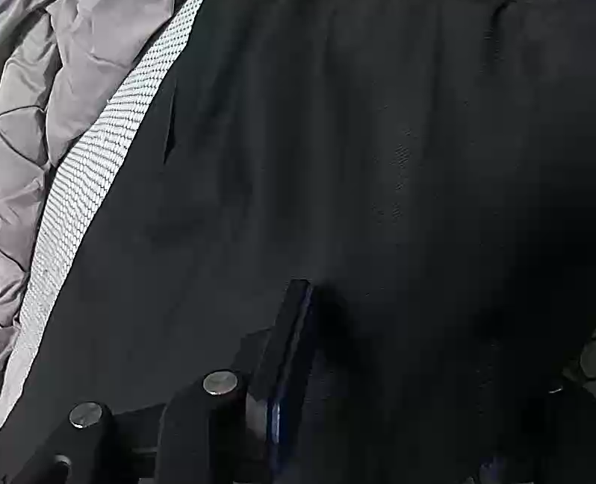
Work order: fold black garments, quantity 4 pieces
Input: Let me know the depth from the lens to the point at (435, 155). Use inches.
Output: Roughly 4.7in from the viewpoint.
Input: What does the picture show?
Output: A black gripper is over a large piece of black fabric, with a white textured surface and shiny greyish-pink fabric at the left.
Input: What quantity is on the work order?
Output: 4 pieces
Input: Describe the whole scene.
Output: Dark black fabric with soft creases fills most of the view. Along the left are a strip of white textured material and some wrinkled, shiny greyish-pink fabric. Black gripper parts with round metal pins reach in from the bottom.
